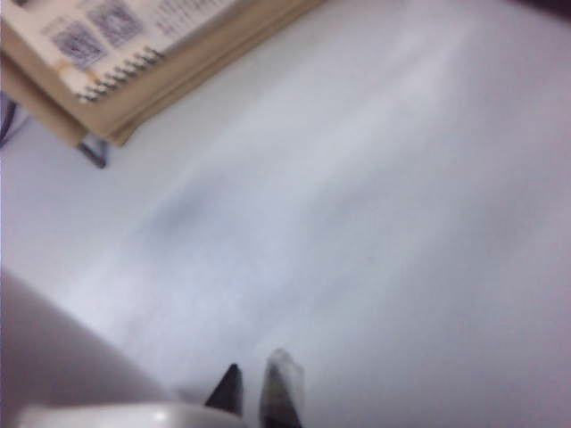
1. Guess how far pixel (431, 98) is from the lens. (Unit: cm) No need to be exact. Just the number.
16
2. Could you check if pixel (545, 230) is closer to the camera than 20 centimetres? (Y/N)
Y
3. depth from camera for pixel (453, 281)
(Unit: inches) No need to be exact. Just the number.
5
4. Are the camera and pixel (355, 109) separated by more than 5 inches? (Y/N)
Y
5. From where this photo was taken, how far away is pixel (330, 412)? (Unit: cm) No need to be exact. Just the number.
13
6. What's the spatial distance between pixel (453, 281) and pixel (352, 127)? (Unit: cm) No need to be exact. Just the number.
8
